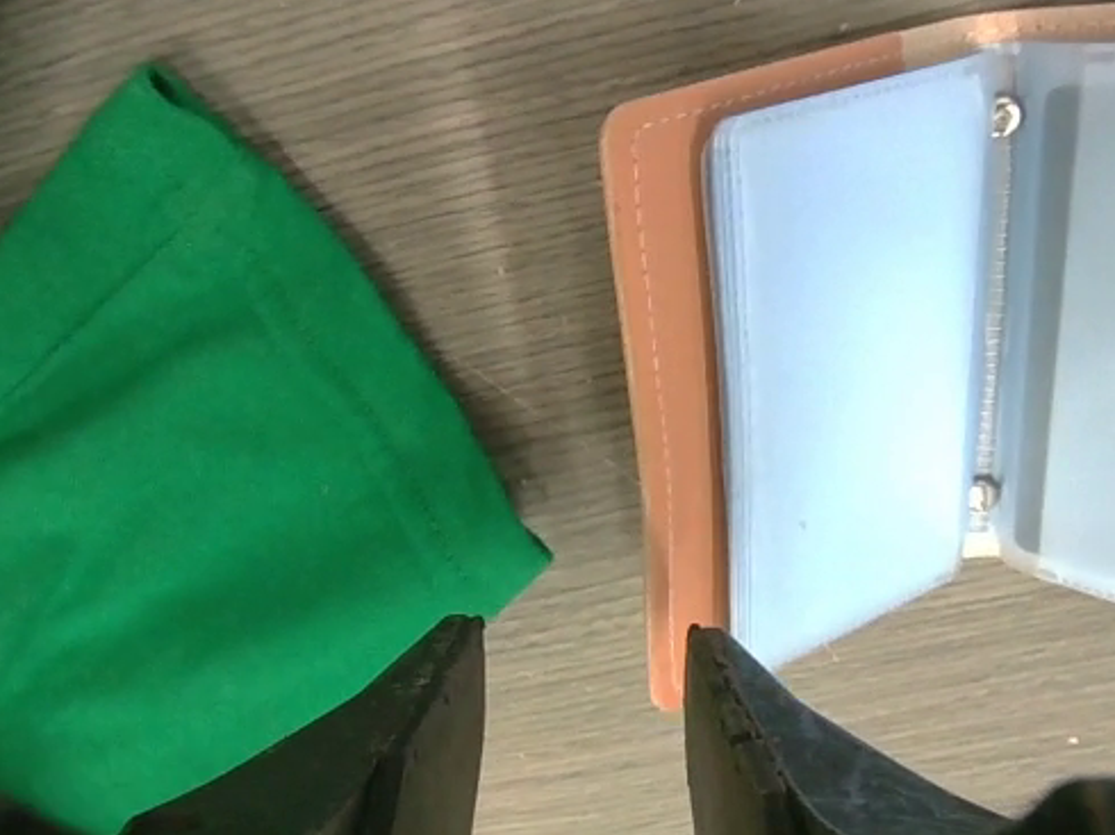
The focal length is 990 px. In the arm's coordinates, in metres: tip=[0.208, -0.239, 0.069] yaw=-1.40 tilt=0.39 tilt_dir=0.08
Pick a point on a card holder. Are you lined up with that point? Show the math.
Card holder: pixel (1109, 267)
Spot straight below the gripper: (574, 478)
Gap right in the image: about 0.086 m
Gap up in the image: about 0.048 m
Image right, in the arm's axes = (cos(yaw), sin(yaw)) = (cos(-1.40), sin(-1.40)) = (0.170, -0.985)
Image up, in the arm's axes = (-sin(yaw), cos(yaw)) = (0.985, 0.170)
Move = gap right * image right + gap up * image up = 0.086 * (0.170, -0.985) + 0.048 * (0.985, 0.170) = (0.062, -0.077) m
Target = tip + move = (0.208, -0.239) + (0.062, -0.077) = (0.270, -0.316) m
Distance to move = sqrt(0.062^2 + (-0.077)^2) = 0.099 m
Lined up (within 0.02 m)? 0.099 >= 0.02, so no
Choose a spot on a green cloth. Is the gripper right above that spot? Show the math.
Green cloth: pixel (144, 510)
Spot straight below the gripper: (574, 478)
Gap right in the image: about -0.082 m
Gap up in the image: about 0.002 m
Image right, in the arm's axes = (cos(yaw), sin(yaw)) = (cos(-1.40), sin(-1.40)) = (0.170, -0.985)
Image up, in the arm's axes = (-sin(yaw), cos(yaw)) = (0.985, 0.170)
Move = gap right * image right + gap up * image up = -0.082 * (0.170, -0.985) + 0.002 * (0.985, 0.170) = (-0.012, 0.081) m
Target = tip + move = (0.208, -0.239) + (-0.012, 0.081) = (0.196, -0.158) m
Distance to move = sqrt((-0.012)^2 + 0.081^2) = 0.082 m
Lined up (within 0.02 m)? 0.082 >= 0.02, so no
